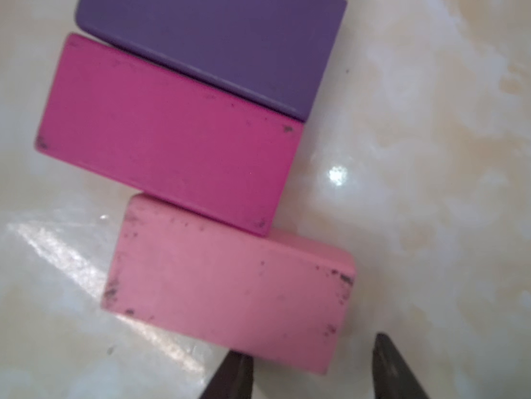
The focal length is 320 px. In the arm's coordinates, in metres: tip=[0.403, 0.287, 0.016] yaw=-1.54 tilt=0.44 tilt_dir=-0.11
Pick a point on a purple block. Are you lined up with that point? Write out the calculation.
Purple block: at (179, 1)
Spot straight below the gripper: (313, 358)
Offset right in the image: about -0.033 m
Offset up in the image: about 0.089 m
Image right, in the arm's axes = (cos(yaw), sin(yaw)) = (cos(-1.54), sin(-1.54)) = (0.031, -1.000)
Image up, in the arm's axes = (-sin(yaw), cos(yaw)) = (1.000, 0.031)
Move = offset right * image right + offset up * image up = -0.033 * (0.031, -1.000) + 0.089 * (1.000, 0.031) = (0.088, 0.036) m
Target = tip + move = (0.403, 0.287) + (0.088, 0.036) = (0.491, 0.323) m
Distance to move = sqrt(0.088^2 + 0.036^2) = 0.095 m
Lined up (within 0.02 m)? 0.095 >= 0.02, so no
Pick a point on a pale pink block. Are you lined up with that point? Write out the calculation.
Pale pink block: at (253, 294)
Spot straight below the gripper: (313, 358)
Offset right in the image: about -0.015 m
Offset up in the image: about 0.023 m
Image right, in the arm's axes = (cos(yaw), sin(yaw)) = (cos(-1.54), sin(-1.54)) = (0.031, -1.000)
Image up, in the arm's axes = (-sin(yaw), cos(yaw)) = (1.000, 0.031)
Move = offset right * image right + offset up * image up = -0.015 * (0.031, -1.000) + 0.023 * (1.000, 0.031) = (0.023, 0.016) m
Target = tip + move = (0.403, 0.287) + (0.023, 0.016) = (0.426, 0.303) m
Distance to move = sqrt(0.023^2 + 0.016^2) = 0.028 m
Lined up (within 0.02 m)? 0.028 >= 0.02, so no
